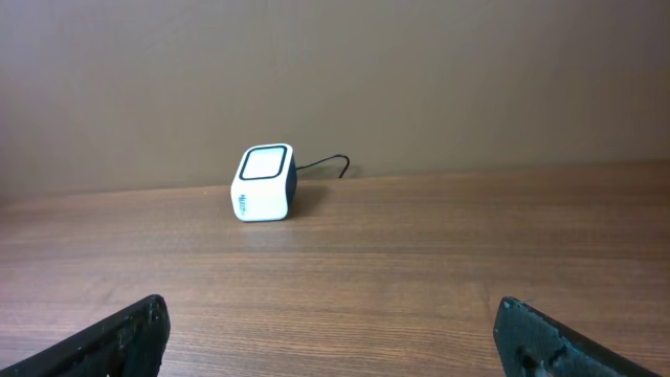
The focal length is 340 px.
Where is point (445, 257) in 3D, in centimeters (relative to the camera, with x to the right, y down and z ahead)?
(13.2, 8.1, 39.4)

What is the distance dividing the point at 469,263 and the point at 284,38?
17.73 inches

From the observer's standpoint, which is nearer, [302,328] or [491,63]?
[302,328]

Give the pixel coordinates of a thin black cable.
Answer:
(348, 161)

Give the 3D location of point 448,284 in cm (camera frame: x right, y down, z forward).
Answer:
(12.2, 10.1, 35.3)

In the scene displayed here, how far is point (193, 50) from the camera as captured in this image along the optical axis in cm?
60.3

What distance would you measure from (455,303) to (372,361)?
4.09 inches

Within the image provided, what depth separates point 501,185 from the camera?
0.53 metres

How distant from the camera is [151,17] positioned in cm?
58.8

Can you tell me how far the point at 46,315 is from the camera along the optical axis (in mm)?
400

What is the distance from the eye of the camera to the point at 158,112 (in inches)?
26.31

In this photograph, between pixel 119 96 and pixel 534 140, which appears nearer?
pixel 534 140

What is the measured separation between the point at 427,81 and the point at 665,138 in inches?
15.20

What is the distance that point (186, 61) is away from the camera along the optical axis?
0.61 meters

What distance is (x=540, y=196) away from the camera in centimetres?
48.5

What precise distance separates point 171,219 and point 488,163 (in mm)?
566

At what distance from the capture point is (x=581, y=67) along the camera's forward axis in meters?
0.51
